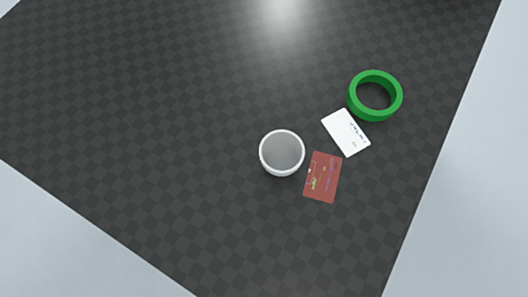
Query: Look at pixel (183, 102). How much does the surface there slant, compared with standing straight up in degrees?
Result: about 90 deg
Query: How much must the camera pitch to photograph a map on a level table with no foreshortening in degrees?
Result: about 19 deg
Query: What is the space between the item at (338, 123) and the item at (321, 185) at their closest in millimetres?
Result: about 8 millimeters
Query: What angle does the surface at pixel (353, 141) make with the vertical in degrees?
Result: about 90 deg
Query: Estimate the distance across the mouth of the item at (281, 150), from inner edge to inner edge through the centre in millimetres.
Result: about 67 millimeters
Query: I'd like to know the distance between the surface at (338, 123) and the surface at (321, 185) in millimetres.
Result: about 125 millimeters
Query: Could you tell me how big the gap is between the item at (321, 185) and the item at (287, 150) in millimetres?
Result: about 24 millimeters
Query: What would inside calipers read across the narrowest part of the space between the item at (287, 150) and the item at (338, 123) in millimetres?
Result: about 74 millimeters
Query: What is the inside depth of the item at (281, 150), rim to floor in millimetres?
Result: about 52 millimeters
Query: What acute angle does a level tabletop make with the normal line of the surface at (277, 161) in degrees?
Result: about 90 deg
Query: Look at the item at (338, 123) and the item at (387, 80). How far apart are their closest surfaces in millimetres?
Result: about 8 millimeters
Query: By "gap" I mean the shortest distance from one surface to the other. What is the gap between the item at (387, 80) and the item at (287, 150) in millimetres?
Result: about 133 millimeters
